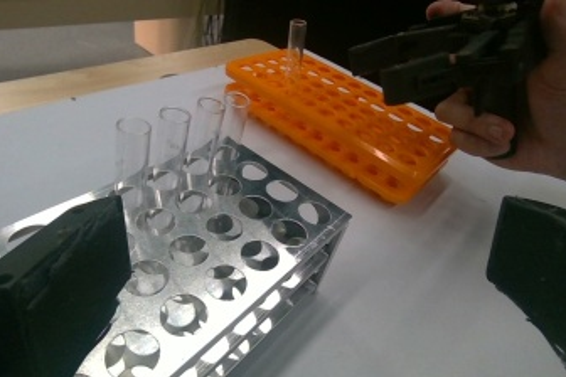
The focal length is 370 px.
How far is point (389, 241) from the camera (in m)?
0.311
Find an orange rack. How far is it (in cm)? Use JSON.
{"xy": [381, 142], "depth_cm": 33.5}
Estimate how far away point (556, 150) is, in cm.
27.8
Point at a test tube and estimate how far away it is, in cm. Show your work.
Position in the image: (165, 155)
Edges: (158, 206), (174, 106)
Size in the image = √((174 − 158)² + (206 − 106)²) = 101 px
True size ≈ 5.1 cm
Depth = focal length × true size / size in the image = 370 × 5.1 / 101 = 18.7 cm
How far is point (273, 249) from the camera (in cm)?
17.9
